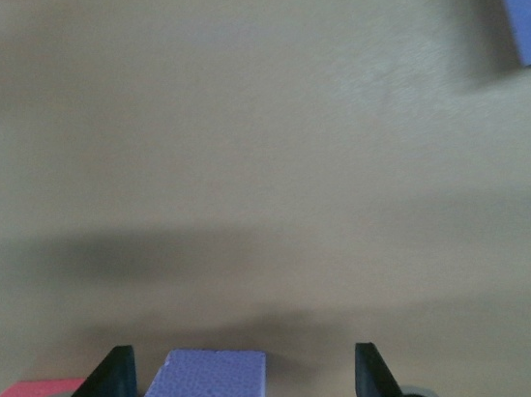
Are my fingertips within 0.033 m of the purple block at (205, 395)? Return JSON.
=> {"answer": false}
